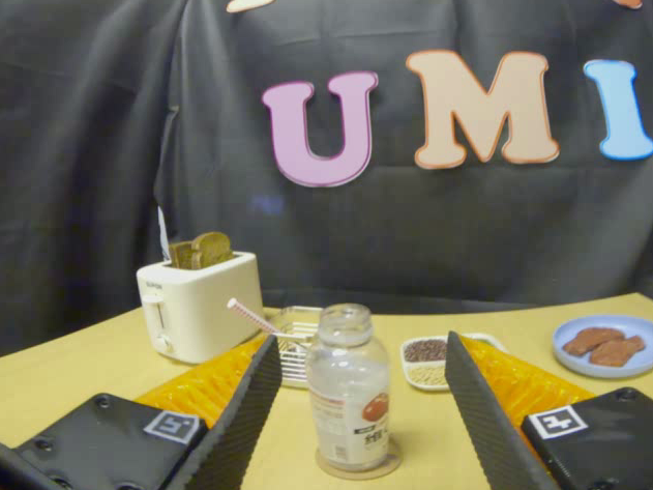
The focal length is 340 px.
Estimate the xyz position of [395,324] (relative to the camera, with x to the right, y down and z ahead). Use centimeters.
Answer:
(11.1, 15.4, 54.3)

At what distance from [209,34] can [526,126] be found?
0.95 m

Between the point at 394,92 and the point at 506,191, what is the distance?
1.165 ft

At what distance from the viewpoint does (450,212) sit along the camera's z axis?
0.69 m

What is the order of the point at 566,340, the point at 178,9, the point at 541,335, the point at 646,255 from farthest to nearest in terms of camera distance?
the point at 178,9 → the point at 646,255 → the point at 541,335 → the point at 566,340

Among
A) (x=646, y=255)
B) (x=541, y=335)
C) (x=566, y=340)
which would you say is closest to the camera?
(x=566, y=340)

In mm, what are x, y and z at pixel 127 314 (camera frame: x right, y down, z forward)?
(-451, 190, 659)

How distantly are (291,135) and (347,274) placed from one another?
0.41 meters

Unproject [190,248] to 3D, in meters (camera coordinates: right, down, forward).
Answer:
(-0.224, 0.011, 0.530)

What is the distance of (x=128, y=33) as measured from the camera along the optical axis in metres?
0.68

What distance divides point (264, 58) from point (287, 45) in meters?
0.08

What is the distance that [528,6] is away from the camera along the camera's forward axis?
0.52 meters

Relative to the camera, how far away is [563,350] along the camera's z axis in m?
0.34

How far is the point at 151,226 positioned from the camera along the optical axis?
0.90m

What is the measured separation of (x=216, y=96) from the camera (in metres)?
0.85

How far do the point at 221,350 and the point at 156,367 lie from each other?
115 millimetres

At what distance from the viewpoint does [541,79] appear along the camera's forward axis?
55.5 cm

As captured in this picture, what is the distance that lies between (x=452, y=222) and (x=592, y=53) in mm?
613

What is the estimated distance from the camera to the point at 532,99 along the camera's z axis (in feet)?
1.88

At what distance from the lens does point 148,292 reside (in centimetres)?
44.9

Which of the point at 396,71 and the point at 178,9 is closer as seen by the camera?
the point at 396,71

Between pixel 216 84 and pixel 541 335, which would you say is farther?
pixel 216 84

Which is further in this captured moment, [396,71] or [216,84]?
[216,84]
